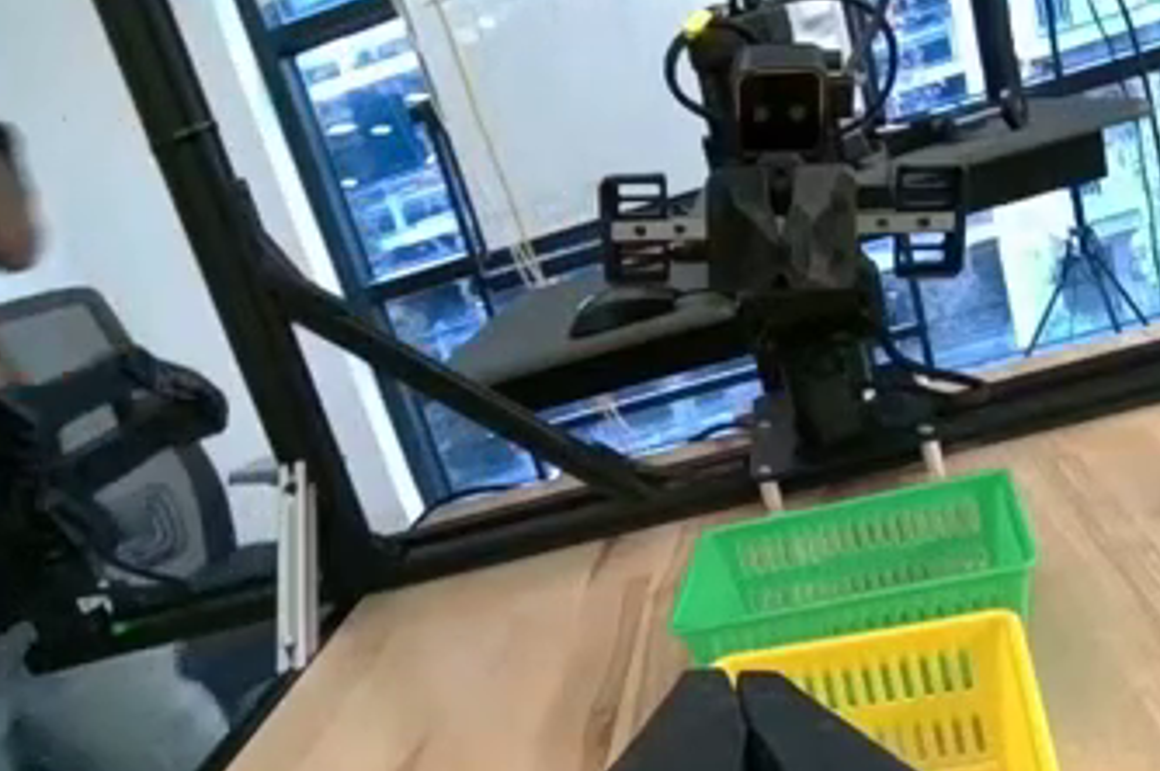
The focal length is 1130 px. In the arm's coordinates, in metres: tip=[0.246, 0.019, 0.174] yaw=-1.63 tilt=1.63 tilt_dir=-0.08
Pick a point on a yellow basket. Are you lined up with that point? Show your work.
Yellow basket: pixel (932, 682)
Spot straight below the gripper: below the picture
Error right in the picture ≈ 0.058 m
Error up in the picture ≈ 0.277 m
Picture right, in the arm's axes = (cos(yaw), sin(yaw)) = (cos(-1.63), sin(-1.63)) = (-0.059, -0.998)
Picture up, in the arm's axes = (-sin(yaw), cos(yaw)) = (0.998, -0.059)
Move = error right * picture right + error up * picture up = 0.058 * (-0.059, -0.998) + 0.277 * (0.998, -0.059) = (0.273, -0.074) m
Target = tip + move = (0.246, 0.019) + (0.273, -0.074) = (0.519, -0.055) m
Length of the move = sqrt(0.273^2 + (-0.074)^2) = 0.283 m
Lined up (within 0.02 m)? 0.283 >= 0.02, so no
